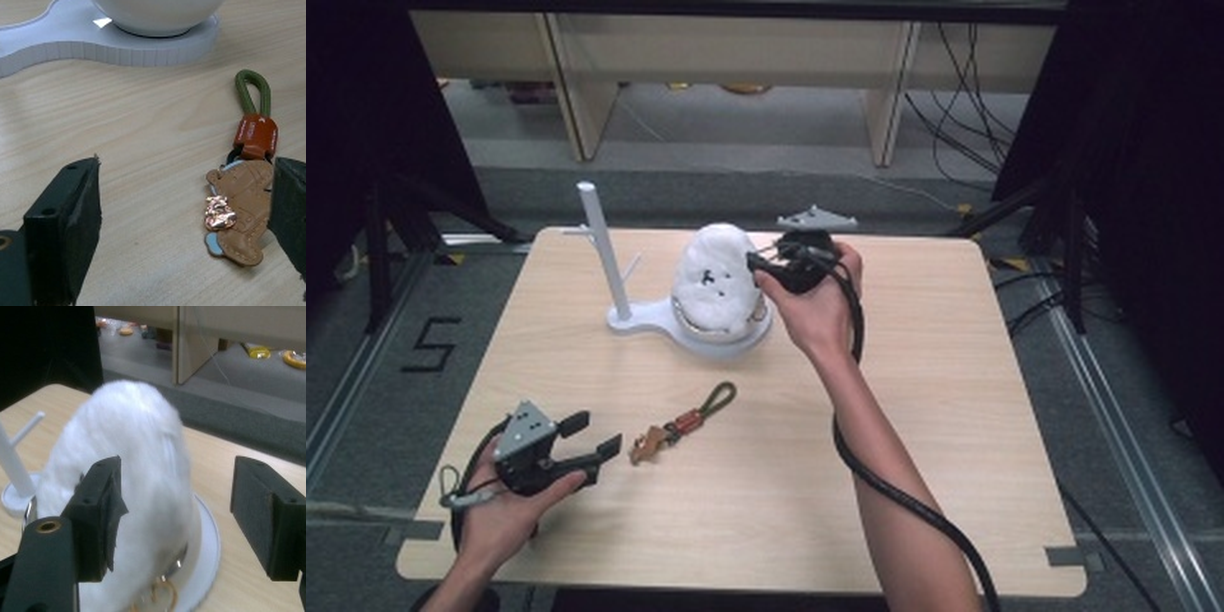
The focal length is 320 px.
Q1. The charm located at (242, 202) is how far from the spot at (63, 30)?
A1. 0.212m

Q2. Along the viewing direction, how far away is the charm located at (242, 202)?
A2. 0.154m

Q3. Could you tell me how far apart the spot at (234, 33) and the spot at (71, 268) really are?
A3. 0.321m

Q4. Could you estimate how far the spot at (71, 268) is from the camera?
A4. 0.071m

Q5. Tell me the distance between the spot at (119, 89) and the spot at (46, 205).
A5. 0.179m

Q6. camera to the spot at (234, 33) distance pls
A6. 0.334m

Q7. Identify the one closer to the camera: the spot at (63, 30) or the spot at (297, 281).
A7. The spot at (297, 281)

